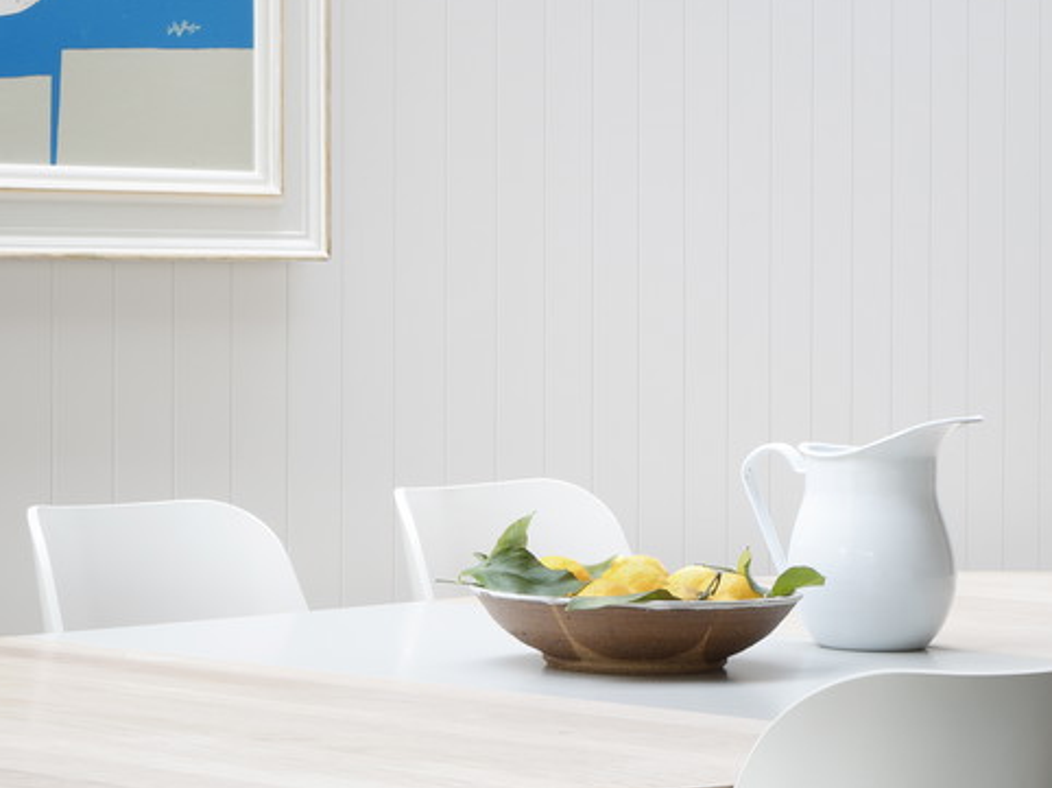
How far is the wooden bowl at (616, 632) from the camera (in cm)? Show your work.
Opposite edges: (475, 598), (794, 608)
True size ≈ 28.6 cm
Size in pixels = √((794 − 475)² + (608 − 598)²) = 319 px
Focal length ≈ 2920 px
Depth = focal length × true size / size in pixels = 2920 × 28.6 / 319 = 261.8 cm
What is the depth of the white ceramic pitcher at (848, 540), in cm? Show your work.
Opposite edges: (911, 426), (909, 653)
True size ≈ 21.1 cm
Size in pixels = √((911 − 909)² + (653 − 426)²) = 227 px
Depth = focal length × true size / size in pixels = 2920 × 21.1 / 227 = 271.4 cm
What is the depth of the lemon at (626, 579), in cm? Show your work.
Opposite edges: (588, 583), (666, 586)
True size ≈ 7.0 cm
Size in pixels = √((666 − 588)² + (586 − 583)²) = 78 px
Depth = focal length × true size / size in pixels = 2920 × 7.0 / 78 = 262.1 cm
